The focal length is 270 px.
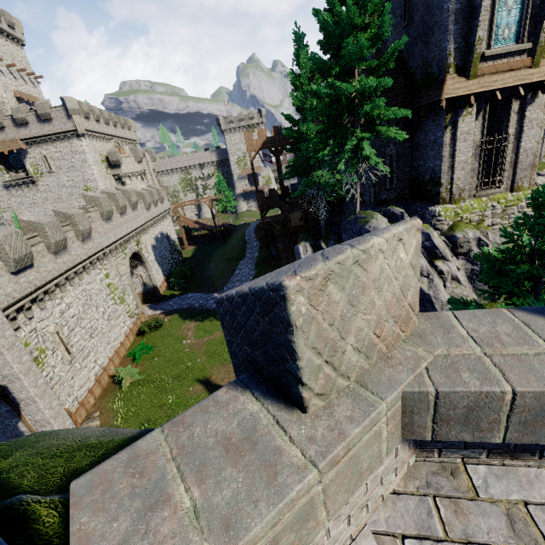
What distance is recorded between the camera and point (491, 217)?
1653 centimetres

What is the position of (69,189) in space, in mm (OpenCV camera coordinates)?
(-28531, -11664, 38281)

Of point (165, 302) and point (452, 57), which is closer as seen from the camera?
point (452, 57)

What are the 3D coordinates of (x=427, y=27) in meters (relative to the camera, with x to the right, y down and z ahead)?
(8.32, -13.17, 14.66)

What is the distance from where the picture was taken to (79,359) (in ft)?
57.2

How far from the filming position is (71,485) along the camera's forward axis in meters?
1.63

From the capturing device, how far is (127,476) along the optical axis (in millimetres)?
1627

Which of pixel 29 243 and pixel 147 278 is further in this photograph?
pixel 147 278

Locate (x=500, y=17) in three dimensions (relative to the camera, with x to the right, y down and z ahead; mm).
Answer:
(11128, -12460, 13312)

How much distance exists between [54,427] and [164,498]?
1791 cm

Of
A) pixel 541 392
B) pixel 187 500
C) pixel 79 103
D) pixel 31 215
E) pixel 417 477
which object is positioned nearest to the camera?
pixel 187 500

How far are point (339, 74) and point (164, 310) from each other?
25240 millimetres

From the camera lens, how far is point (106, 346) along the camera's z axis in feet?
66.8

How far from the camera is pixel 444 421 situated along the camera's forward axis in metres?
1.92

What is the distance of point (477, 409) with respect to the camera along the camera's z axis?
6.01 feet

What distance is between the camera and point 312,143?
13.8 meters

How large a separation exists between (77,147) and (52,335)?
32.1m

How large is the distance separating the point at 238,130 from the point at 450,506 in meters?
74.1

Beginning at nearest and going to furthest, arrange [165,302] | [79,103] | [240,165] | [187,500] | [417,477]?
[187,500] → [417,477] → [165,302] → [79,103] → [240,165]

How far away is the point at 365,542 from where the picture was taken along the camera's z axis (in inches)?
77.4

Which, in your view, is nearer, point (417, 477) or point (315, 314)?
point (315, 314)

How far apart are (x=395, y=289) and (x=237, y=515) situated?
1694 mm

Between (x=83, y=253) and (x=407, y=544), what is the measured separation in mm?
22579
